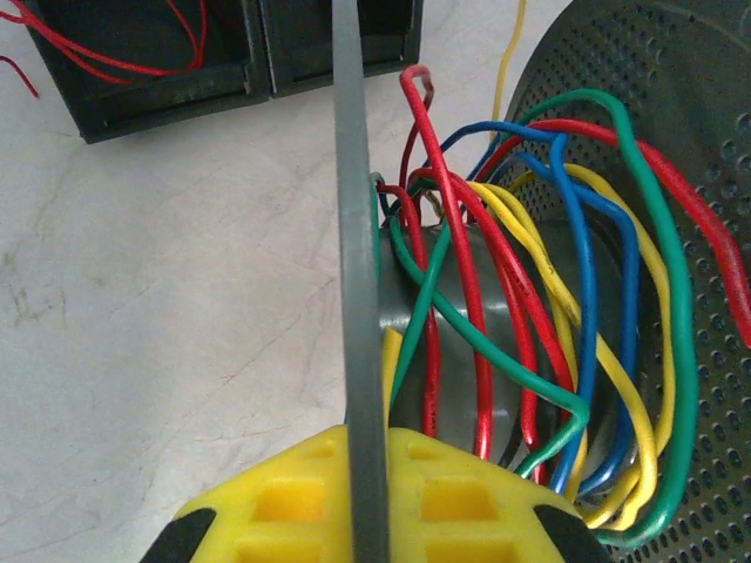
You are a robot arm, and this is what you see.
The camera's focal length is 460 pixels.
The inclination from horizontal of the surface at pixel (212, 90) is 55°.
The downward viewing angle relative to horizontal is 69°.
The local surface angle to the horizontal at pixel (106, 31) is 1°.
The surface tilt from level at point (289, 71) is 54°.
